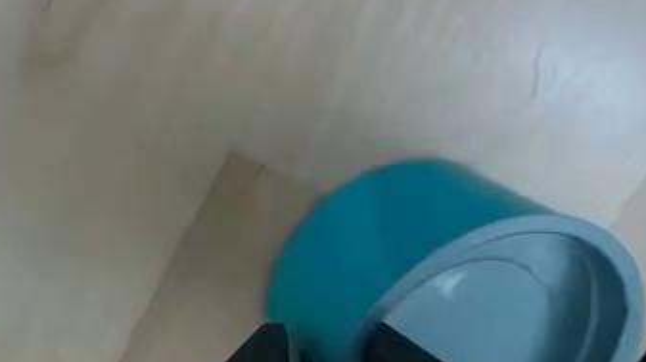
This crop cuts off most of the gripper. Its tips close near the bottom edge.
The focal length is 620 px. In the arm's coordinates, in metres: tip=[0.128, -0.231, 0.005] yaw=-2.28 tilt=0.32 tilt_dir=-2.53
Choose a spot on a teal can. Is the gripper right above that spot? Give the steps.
Teal can: pixel (430, 253)
Spot straight below the gripper: (316, 348)
Error right in the picture ~ 0.016 m
Error up in the picture ~ 0.020 m
Picture right, in the arm's axes = (cos(yaw), sin(yaw)) = (cos(-2.28), sin(-2.28)) = (-0.651, -0.759)
Picture up, in the arm's axes = (-sin(yaw), cos(yaw)) = (0.759, -0.651)
Move = error right * picture right + error up * picture up = 0.016 * (-0.651, -0.759) + 0.020 * (0.759, -0.651) = (0.005, -0.025) m
Goal = tip + move = (0.128, -0.231) + (0.005, -0.025) = (0.133, -0.256) m
Length of the move = sqrt(0.005**2 + (-0.025)**2) = 0.025 m
Lined up (within 0.02 m)? 0.025 >= 0.02, so no
